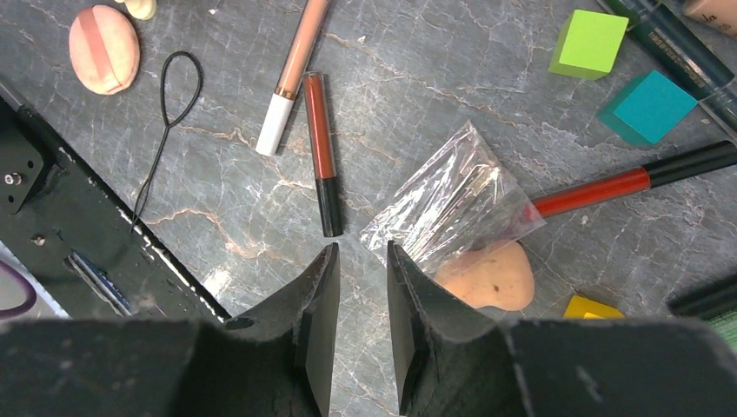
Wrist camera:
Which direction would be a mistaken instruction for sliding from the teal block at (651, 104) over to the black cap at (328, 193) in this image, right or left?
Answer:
right
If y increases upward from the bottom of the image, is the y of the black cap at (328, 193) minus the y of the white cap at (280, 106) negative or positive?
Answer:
negative
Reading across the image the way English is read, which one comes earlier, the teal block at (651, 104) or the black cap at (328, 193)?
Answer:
the black cap
